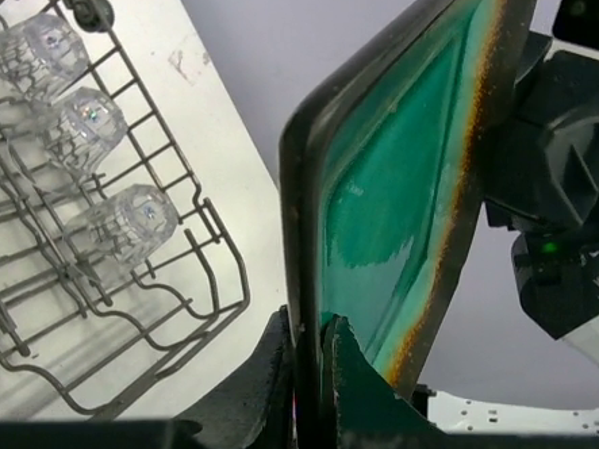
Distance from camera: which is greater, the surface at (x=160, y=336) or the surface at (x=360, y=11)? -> the surface at (x=360, y=11)
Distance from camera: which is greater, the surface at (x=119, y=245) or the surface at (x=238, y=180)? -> the surface at (x=238, y=180)
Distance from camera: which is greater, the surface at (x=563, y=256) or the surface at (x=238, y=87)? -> the surface at (x=238, y=87)
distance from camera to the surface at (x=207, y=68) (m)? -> around 0.765 metres
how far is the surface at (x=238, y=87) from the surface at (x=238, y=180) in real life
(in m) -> around 0.193 metres
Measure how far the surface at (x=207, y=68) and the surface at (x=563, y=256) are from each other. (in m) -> around 0.562 metres
